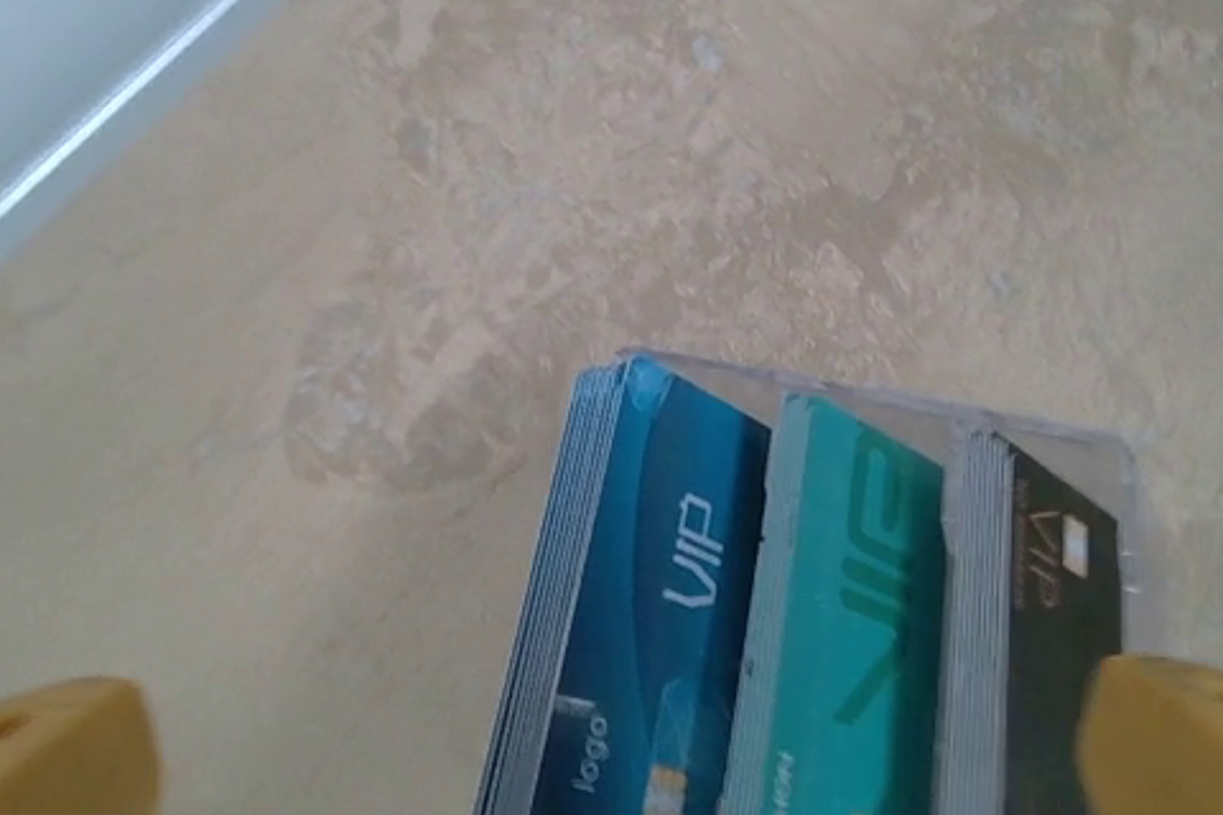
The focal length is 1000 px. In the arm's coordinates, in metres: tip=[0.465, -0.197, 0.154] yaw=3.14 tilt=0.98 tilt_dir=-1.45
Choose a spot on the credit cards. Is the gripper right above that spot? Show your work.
Credit cards: at (663, 632)
Going straight down, the gripper lands at: (702, 794)
Gap right in the picture: about -0.005 m
Gap up in the picture: about 0.026 m
Picture right, in the arm's axes = (cos(yaw), sin(yaw)) = (cos(3.14), sin(3.14)) = (-1.000, 0.002)
Picture up, in the arm's axes = (-sin(yaw), cos(yaw)) = (-0.002, -1.000)
Move = gap right * picture right + gap up * picture up = -0.005 * (-1.000, 0.002) + 0.026 * (-0.002, -1.000) = (0.005, -0.026) m
Target = tip + move = (0.465, -0.197) + (0.005, -0.026) = (0.470, -0.223) m
Distance to move = sqrt(0.005^2 + (-0.026)^2) = 0.026 m
Lined up (within 0.02 m)? 0.026 >= 0.02, so no
